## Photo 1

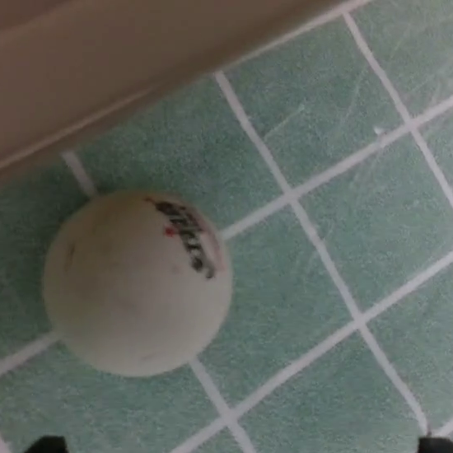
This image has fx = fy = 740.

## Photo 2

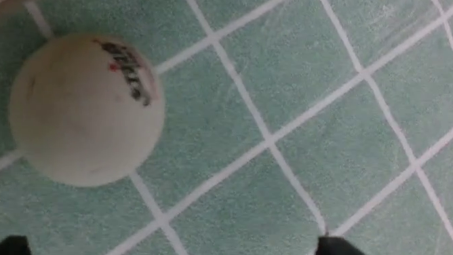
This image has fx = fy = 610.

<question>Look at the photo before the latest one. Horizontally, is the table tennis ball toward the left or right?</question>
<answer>Left.</answer>
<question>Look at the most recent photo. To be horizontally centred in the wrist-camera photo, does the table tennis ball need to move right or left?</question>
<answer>Right.</answer>
